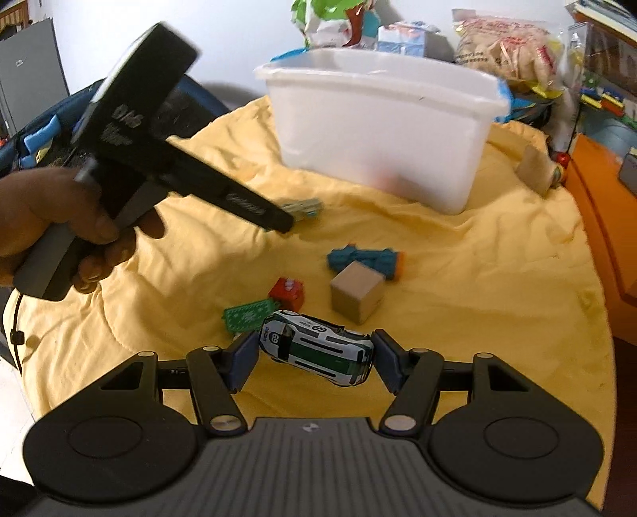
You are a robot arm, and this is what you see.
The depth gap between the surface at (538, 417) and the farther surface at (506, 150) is 13.4 inches.
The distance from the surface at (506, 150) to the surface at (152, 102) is 19.3 inches.
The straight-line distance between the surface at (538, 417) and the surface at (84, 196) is 8.2 inches.
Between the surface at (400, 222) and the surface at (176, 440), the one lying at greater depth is the surface at (400, 222).
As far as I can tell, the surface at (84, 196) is 4.9 inches from the camera.
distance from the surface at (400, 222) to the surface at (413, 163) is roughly 2.5 inches
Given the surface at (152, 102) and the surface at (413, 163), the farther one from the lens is the surface at (413, 163).
